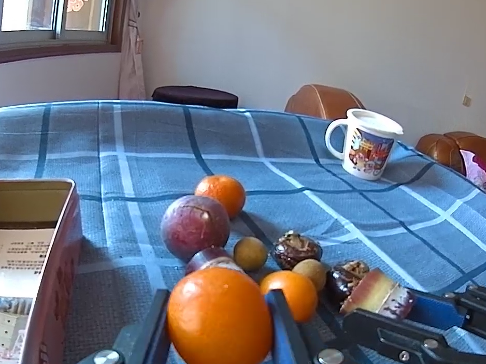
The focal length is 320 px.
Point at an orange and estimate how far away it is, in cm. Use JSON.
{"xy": [220, 332], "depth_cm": 9.1}
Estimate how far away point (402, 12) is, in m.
1.852
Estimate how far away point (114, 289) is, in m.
0.200
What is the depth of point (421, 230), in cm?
35.1
